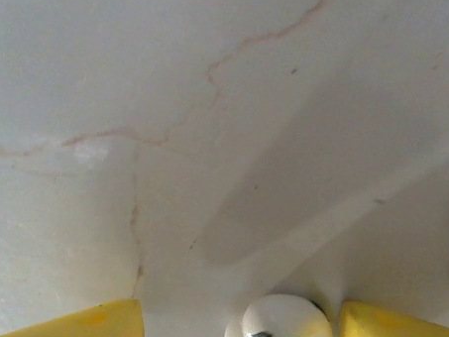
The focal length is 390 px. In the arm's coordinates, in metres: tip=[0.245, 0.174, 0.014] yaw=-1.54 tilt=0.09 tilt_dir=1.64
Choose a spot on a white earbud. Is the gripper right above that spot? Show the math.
White earbud: pixel (275, 330)
Spot straight below the gripper: (240, 318)
Gap right in the picture ≈ 0.008 m
Gap up in the picture ≈ 0.005 m, ignoring height (the point only appears below the landing spot because of the viewpoint)
Picture right, in the arm's axes = (cos(yaw), sin(yaw)) = (cos(-1.54), sin(-1.54)) = (0.031, -1.000)
Picture up, in the arm's axes = (-sin(yaw), cos(yaw)) = (1.000, 0.031)
Move = gap right * picture right + gap up * picture up = 0.008 * (0.031, -1.000) + 0.005 * (1.000, 0.031) = (0.005, -0.008) m
Target = tip + move = (0.245, 0.174) + (0.005, -0.008) = (0.250, 0.166) m
Length of the move = sqrt(0.005^2 + (-0.008)^2) = 0.009 m
Lined up (within 0.02 m)? 0.009 < 0.02, so yes
